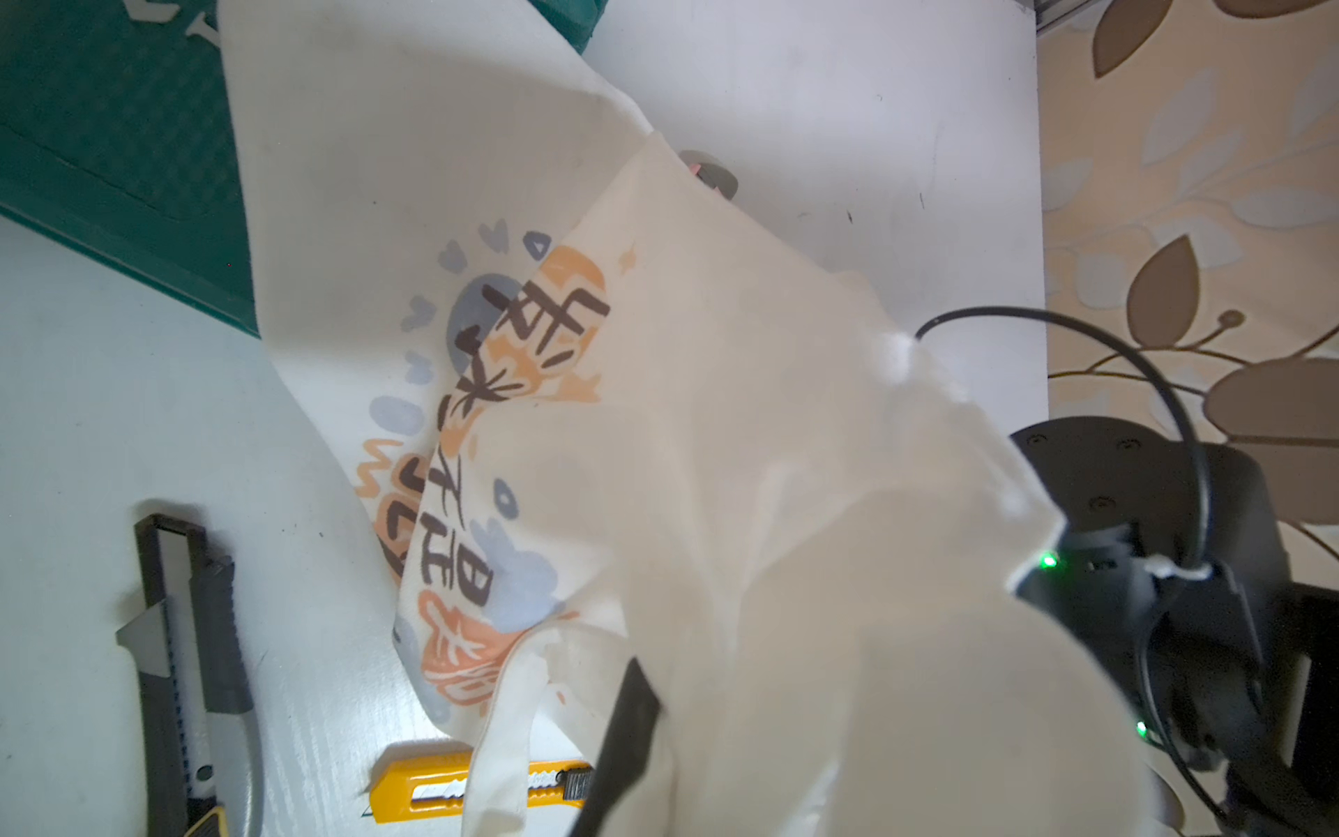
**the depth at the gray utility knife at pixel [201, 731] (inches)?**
7.1 inches

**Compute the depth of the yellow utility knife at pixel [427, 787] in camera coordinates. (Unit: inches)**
8.9 inches

